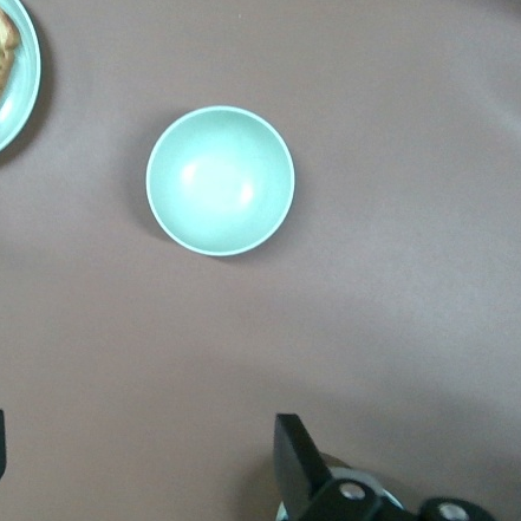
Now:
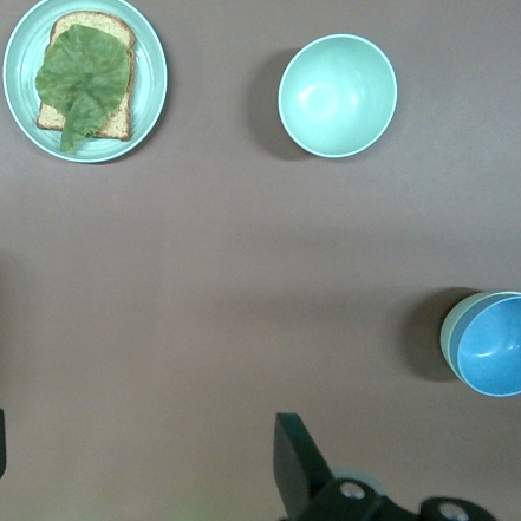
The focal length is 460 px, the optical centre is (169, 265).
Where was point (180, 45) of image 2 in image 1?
[70, 66]
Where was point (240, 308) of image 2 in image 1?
[55, 395]
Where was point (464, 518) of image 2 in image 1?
on the gripper
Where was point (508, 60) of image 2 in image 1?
[439, 206]
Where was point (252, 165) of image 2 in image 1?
[115, 230]
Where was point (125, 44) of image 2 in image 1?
[0, 42]
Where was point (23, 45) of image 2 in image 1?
out of view
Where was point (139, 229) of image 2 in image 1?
out of view
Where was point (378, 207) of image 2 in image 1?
[250, 327]
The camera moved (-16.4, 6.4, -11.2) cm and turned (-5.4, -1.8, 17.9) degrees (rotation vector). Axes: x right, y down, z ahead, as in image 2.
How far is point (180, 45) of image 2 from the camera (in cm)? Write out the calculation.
Same point in image 1: (70, 66)
Lens distortion: small
Without the rotation = (70, 66) rotated by (5.4, 1.8, -17.9) degrees = (16, 55)
Parallax in x = 16 - 180 = -164 px
Pixels from centre = 16 - 169 = -153 px
Depth = (focal length * move right - pixels from centre * move ahead) / parallax = (460 * (-16.4) - (-153) * (-11.2)) / (-164) = (-7544 - 1713.6) / (-164) = -9257.6 / (-164) = 56.4 cm
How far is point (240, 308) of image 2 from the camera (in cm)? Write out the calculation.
Same point in image 1: (55, 395)
Lens distortion: small
Without the rotation = (55, 395) rotated by (5.4, 1.8, -17.9) degrees = (110, 375)
Parallax in x = 110 - 240 = -130 px
Pixels from centre = 110 - 169 = -59 px
Depth = (focal length * move right - pixels from centre * move ahead) / parallax = (460 * (-16.4) - (-59) * (-11.2)) / (-130) = (-7544 - 660.8) / (-130) = -8204.8 / (-130) = 63.1 cm
